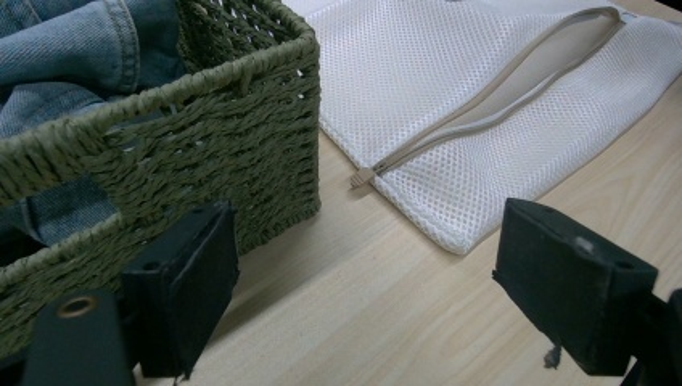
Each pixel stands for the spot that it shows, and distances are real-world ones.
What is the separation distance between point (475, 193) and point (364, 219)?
2.96 inches

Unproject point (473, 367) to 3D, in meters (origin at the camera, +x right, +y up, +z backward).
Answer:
(0.067, -0.088, -0.173)

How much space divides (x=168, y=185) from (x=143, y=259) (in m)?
0.07

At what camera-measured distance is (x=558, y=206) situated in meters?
0.24

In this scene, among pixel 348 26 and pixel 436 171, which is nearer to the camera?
pixel 436 171

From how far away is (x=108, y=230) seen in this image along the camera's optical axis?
130 millimetres

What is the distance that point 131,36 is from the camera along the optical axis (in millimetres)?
173

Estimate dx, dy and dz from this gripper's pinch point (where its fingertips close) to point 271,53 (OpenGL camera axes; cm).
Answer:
(-3.5, 5.5, -0.8)

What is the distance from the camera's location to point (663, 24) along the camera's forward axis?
33.1 cm

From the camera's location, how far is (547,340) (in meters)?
0.18

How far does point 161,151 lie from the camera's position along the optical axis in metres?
0.12

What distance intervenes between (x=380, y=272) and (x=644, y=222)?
18.8 centimetres

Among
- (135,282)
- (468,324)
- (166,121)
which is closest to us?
(135,282)

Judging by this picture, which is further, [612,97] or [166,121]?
[612,97]

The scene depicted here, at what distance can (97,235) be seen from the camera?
0.13 meters

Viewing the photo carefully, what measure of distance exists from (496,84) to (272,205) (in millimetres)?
213

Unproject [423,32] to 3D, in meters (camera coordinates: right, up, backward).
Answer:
(0.074, 0.139, -0.302)

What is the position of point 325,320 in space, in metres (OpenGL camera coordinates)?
(-0.007, -0.067, -0.181)

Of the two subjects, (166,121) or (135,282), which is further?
(166,121)

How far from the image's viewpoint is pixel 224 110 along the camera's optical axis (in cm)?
12.5

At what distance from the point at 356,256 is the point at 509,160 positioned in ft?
0.44

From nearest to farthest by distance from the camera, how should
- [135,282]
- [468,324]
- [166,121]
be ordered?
[135,282], [166,121], [468,324]

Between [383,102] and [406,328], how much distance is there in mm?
161

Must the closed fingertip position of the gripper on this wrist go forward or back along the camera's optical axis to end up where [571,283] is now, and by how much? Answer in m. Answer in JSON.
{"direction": "back", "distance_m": 0.042}

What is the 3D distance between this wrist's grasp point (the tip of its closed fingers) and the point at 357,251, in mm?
97

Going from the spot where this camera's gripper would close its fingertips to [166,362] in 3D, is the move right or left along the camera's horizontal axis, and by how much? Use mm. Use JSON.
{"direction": "left", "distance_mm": 44}

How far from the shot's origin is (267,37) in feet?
0.52
